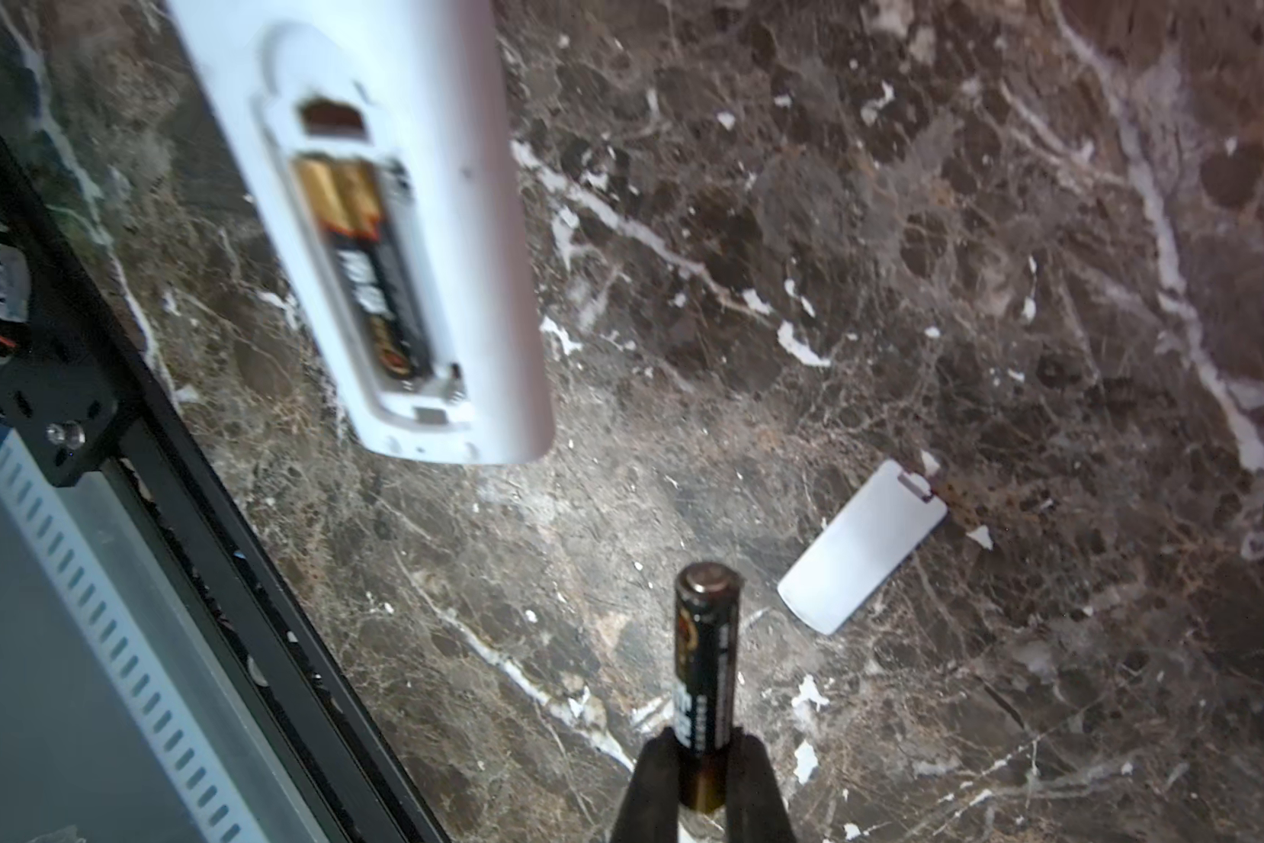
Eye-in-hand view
Question: Looking at this picture, how long is the battery seen at [710, 586], in mm?
Answer: Roughly 41 mm.

Question: What is the length of the small white cover plate at its widest or tallest, whichever is longer, in mm?
Answer: Estimated 62 mm.

Question: How broad is the small white cover plate, in mm?
Answer: Looks like 25 mm.

Question: Now determine: the small white cover plate or the battery seen at [710, 586], which is farther from the camera?
Answer: The small white cover plate is the farther one.

